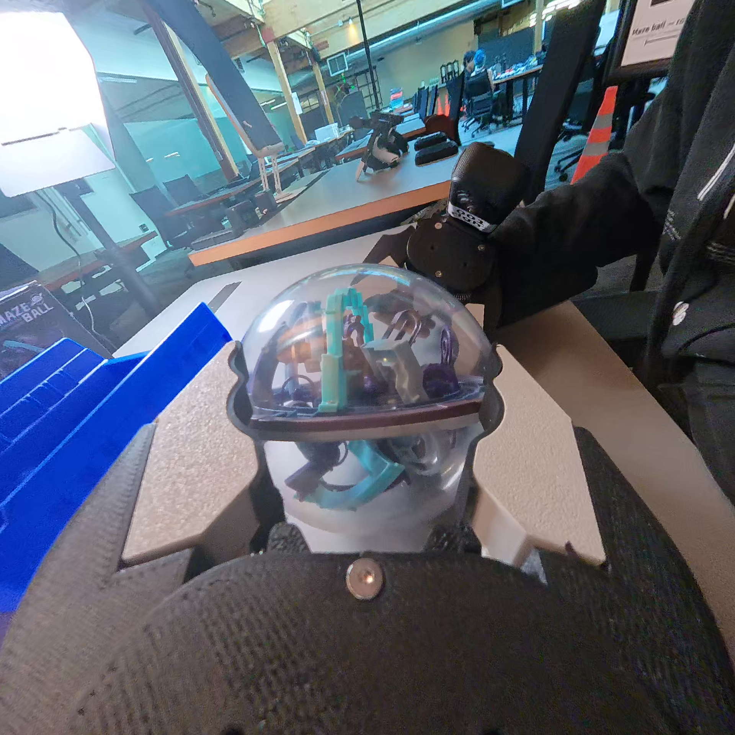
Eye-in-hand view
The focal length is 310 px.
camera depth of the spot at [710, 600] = 14.3 centimetres.
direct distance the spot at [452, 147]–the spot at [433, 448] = 105.2 centimetres.
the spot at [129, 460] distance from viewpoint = 7.4 centimetres.
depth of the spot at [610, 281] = 146.5 centimetres.
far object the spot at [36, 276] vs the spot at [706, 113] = The spot at [36, 276].
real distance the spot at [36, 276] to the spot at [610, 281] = 313.2 centimetres.
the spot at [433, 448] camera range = 13.1 centimetres.
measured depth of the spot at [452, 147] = 90.4 centimetres.
